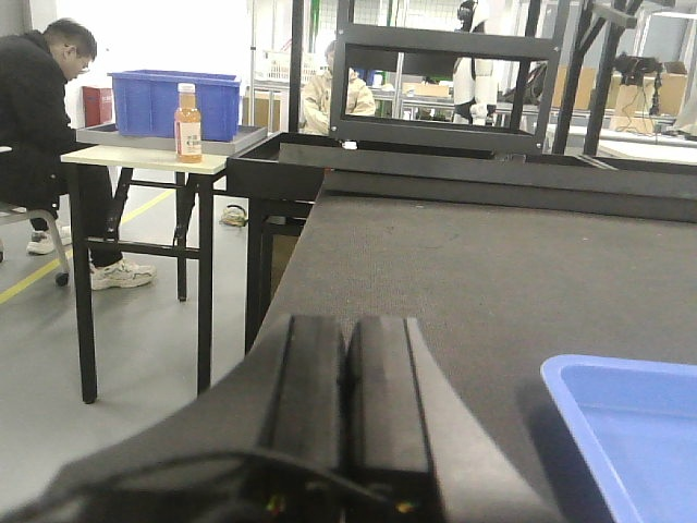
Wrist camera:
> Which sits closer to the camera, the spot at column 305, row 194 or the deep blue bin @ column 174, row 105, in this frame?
The spot at column 305, row 194.
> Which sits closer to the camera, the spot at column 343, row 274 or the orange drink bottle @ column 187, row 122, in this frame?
The spot at column 343, row 274.
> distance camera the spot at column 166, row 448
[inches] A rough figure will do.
About 3 inches.
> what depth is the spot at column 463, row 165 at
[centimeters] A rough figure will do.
About 100 centimeters.
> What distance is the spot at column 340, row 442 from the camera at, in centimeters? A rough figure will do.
About 8 centimeters.
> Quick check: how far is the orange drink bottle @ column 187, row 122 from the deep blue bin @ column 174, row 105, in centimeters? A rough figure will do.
About 16 centimeters.
